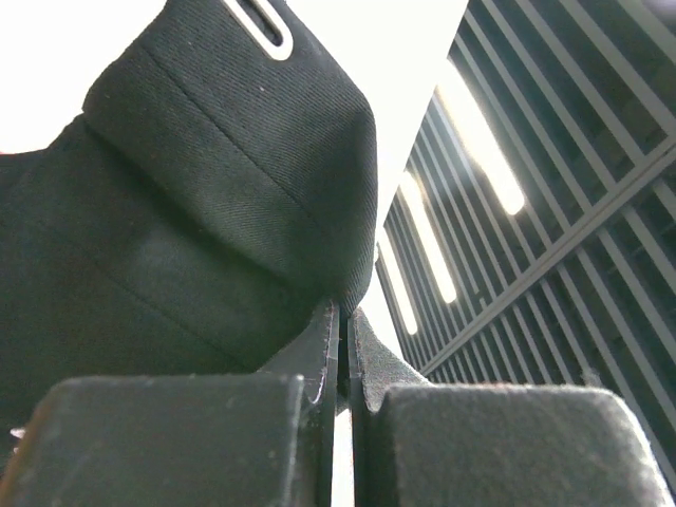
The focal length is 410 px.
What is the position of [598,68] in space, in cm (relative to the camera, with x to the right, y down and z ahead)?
(107.8, -80.3, 172.9)

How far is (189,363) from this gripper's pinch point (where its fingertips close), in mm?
62

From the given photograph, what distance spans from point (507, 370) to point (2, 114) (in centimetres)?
266.0

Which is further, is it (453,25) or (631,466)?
(453,25)

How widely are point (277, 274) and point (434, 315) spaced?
338.1 cm

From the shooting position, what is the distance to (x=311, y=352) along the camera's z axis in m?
0.09

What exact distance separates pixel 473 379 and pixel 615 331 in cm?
130.4

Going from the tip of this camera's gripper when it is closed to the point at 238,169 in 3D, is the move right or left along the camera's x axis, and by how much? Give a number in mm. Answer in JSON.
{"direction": "left", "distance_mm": 35}

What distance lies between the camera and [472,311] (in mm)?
2860

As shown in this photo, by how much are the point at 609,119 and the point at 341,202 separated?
6.277ft

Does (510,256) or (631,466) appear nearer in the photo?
(631,466)

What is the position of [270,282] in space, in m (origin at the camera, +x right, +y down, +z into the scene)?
(-0.028, 0.009, 0.155)

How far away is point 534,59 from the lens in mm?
1984

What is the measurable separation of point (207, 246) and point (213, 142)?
0.04 metres

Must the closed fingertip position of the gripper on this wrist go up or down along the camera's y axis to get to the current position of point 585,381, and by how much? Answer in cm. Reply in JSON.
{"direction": "down", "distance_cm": 57.3}

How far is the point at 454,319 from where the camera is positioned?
311.5cm

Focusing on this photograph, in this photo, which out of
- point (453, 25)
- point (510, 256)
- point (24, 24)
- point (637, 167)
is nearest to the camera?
point (24, 24)

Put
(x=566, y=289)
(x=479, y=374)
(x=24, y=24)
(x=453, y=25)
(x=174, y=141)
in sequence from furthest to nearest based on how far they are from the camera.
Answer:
(x=479, y=374) → (x=566, y=289) → (x=453, y=25) → (x=24, y=24) → (x=174, y=141)

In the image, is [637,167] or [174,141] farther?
[637,167]

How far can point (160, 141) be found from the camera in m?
0.13

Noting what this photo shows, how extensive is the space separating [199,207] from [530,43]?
93.69 inches

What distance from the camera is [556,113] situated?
1977mm

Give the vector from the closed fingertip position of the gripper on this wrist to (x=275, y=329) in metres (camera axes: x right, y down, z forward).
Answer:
(-0.026, 0.009, 0.009)

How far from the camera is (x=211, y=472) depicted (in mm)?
30

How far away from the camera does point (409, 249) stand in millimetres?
3677

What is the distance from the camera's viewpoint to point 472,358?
292.8 centimetres

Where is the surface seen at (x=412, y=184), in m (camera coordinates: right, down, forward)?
(0.563, -0.604, 3.421)
